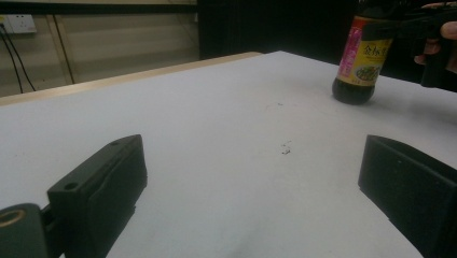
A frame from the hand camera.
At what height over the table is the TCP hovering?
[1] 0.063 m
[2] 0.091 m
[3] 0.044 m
2
